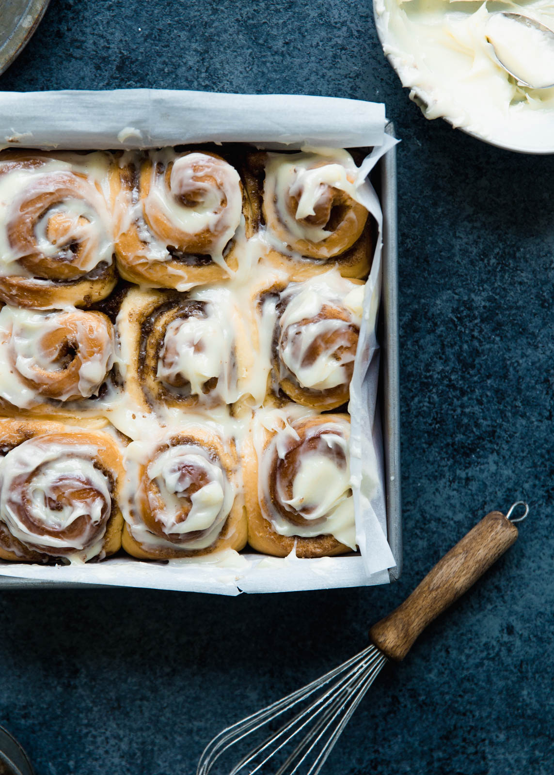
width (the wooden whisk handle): 2cm.
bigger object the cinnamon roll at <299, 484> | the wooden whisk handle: The wooden whisk handle.
